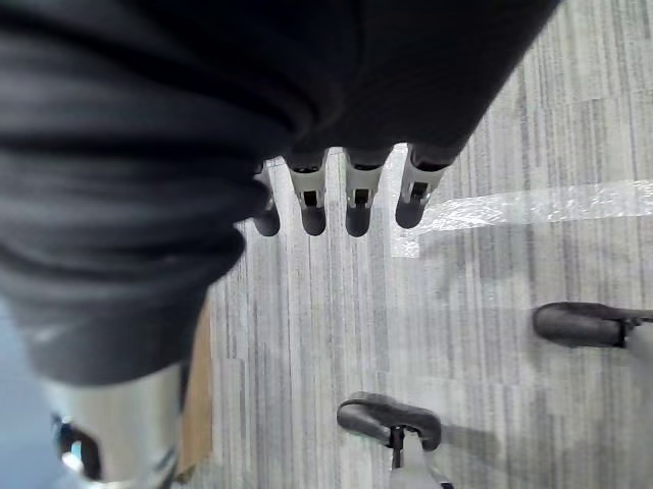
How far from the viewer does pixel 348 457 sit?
2.367ft

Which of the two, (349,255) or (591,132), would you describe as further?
(349,255)

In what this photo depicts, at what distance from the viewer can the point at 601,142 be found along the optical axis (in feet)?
1.672

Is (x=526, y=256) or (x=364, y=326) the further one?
(x=364, y=326)

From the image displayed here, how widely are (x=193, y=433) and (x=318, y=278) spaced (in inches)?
19.88

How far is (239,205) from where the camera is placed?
6.7 centimetres

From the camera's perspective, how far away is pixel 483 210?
59.2cm

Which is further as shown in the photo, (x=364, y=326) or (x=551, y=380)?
(x=364, y=326)

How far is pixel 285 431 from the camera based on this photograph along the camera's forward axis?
2.663ft

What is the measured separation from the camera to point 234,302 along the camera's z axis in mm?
892

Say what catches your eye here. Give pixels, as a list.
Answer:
- floor (335,275)

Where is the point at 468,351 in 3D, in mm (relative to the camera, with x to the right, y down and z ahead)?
(298, 173, 607)

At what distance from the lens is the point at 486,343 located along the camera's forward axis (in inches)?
23.28

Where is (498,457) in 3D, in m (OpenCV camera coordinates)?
(0.339, 0.357, 0.581)

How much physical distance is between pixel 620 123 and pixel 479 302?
354 mm

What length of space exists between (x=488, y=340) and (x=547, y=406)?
0.134m

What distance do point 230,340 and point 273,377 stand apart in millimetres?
171

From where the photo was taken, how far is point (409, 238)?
65.0cm
